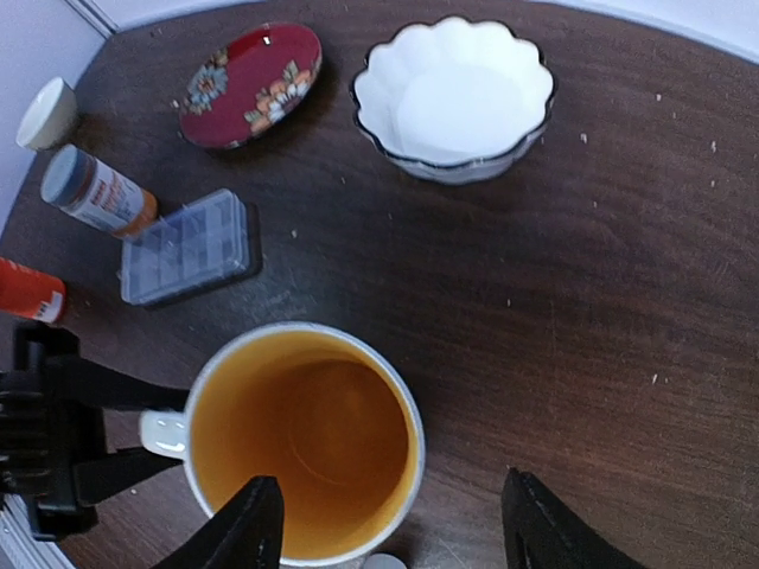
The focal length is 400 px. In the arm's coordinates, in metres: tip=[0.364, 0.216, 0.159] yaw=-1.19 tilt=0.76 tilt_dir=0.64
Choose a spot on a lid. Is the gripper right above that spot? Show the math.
Lid: pixel (64, 178)
Spot straight below the gripper: (415, 476)
Offset right in the image ≈ -0.264 m
Offset up in the image ≈ 0.178 m
Image right, in the arm's axes = (cos(yaw), sin(yaw)) = (cos(-1.19), sin(-1.19)) = (0.372, -0.928)
Image up, in the arm's axes = (-sin(yaw), cos(yaw)) = (0.928, 0.372)
Move = offset right × image right + offset up × image up = -0.264 × (0.372, -0.928) + 0.178 × (0.928, 0.372) = (0.067, 0.311) m
Target = tip + move = (0.364, 0.216) + (0.067, 0.311) = (0.431, 0.527) m
Length of the move = √(0.067² + 0.311²) = 0.318 m
Lined up (within 0.02 m)? 0.318 ≥ 0.02, so no
